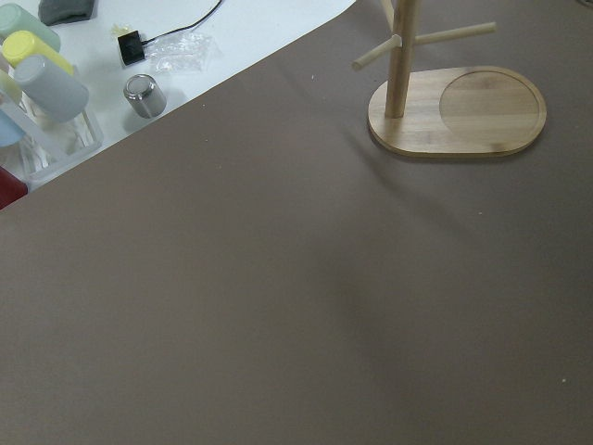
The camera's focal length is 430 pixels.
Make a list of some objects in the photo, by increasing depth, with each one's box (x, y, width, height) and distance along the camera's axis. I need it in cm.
- wooden mug tree: [352, 0, 195, 158], 54.6 cm
- yellow plastic cup: [2, 31, 72, 44], 64.4 cm
- yellow plastic cup: [0, 70, 22, 34], 66.8 cm
- red object: [0, 167, 28, 42], 67.4 cm
- silver metal cylinder: [123, 74, 44, 45], 71.0 cm
- clear plastic bag: [145, 31, 68, 41], 80.9 cm
- black power adapter: [118, 31, 27, 35], 82.0 cm

